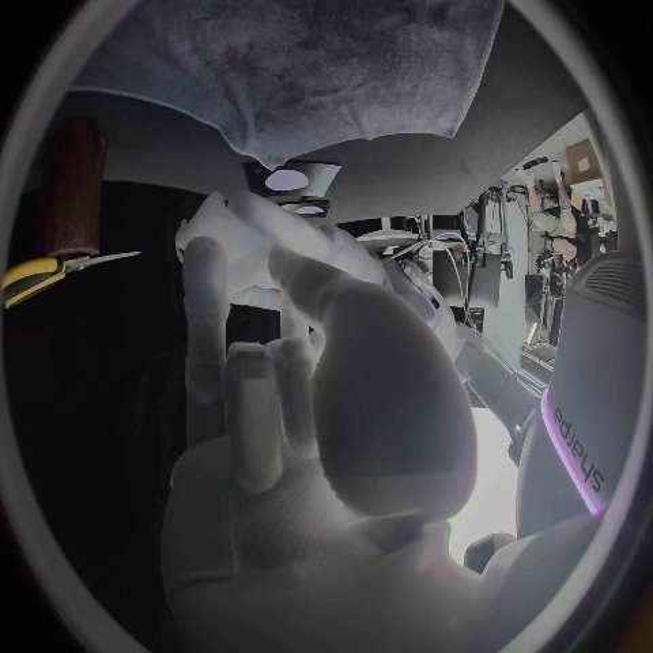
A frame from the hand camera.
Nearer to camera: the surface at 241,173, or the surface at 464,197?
the surface at 241,173
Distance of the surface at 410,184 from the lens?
35 cm
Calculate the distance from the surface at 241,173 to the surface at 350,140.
19 cm
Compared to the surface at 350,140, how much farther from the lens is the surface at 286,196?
17 cm
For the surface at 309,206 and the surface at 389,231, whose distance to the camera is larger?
the surface at 389,231
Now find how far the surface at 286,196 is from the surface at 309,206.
9 cm
